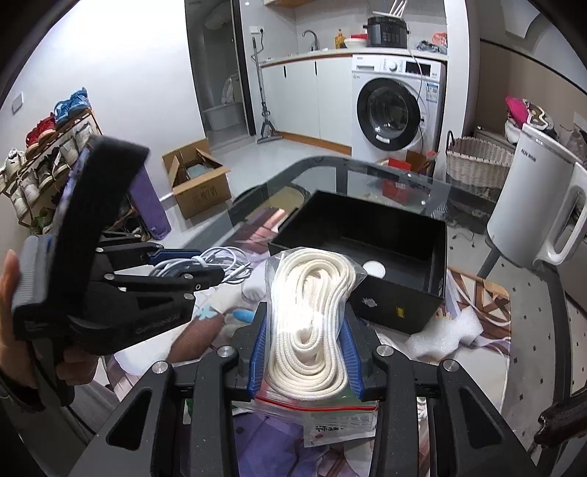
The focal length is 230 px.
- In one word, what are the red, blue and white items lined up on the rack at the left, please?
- Shoes
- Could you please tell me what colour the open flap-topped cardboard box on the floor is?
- The cardboard box is brown.
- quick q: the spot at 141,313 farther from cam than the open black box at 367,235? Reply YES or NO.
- NO
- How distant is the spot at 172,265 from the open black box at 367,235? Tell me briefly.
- Somewhere around 24.0 cm.
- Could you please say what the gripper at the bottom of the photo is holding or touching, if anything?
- The gripper appears to be holding a clear plastic bag with a whitish, net-patterned item inside.
